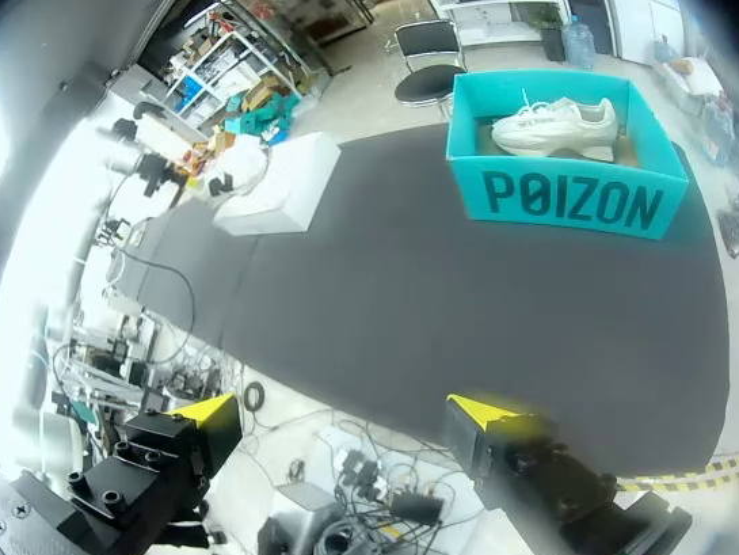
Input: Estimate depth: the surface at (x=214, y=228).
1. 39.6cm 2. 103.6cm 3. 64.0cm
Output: 2. 103.6cm
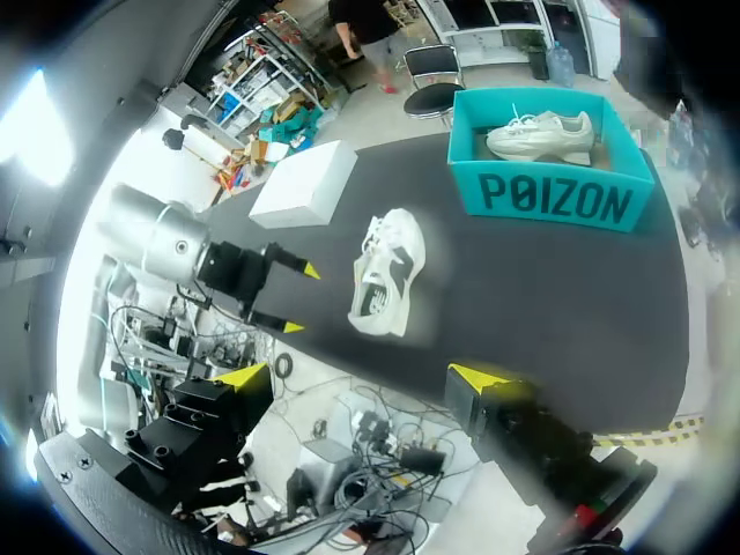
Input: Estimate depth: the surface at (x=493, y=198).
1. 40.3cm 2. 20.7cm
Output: 1. 40.3cm
